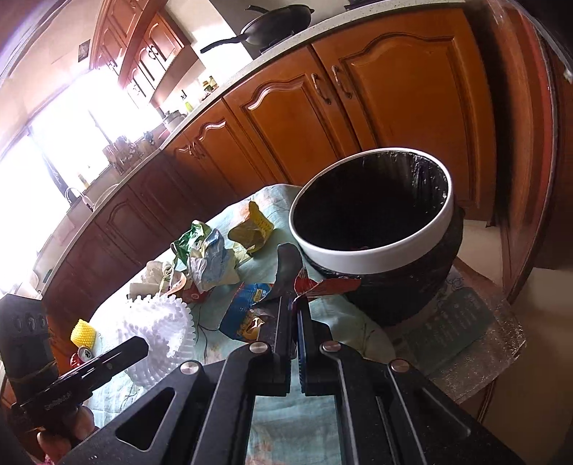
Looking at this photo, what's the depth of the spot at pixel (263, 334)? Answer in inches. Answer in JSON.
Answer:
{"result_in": 3.9}
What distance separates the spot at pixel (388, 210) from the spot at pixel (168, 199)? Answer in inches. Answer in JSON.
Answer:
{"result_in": 61.3}
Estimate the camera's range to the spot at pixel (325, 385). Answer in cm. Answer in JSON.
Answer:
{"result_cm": 6.4}
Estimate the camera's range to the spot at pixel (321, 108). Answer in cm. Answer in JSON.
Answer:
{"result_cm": 63.4}
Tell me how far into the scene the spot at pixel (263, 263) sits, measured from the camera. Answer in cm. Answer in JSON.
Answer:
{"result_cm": 26.8}
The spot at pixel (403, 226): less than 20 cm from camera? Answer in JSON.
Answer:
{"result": false}
